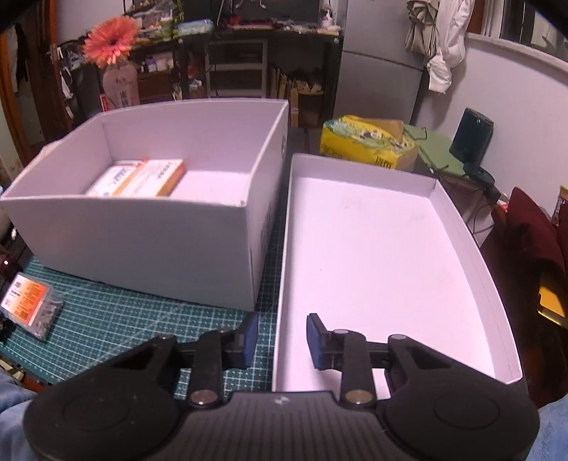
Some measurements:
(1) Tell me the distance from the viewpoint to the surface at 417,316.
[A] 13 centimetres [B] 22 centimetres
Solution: B
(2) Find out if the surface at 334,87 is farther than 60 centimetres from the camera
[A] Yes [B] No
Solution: A
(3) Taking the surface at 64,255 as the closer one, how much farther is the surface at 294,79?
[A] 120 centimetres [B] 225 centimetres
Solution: A
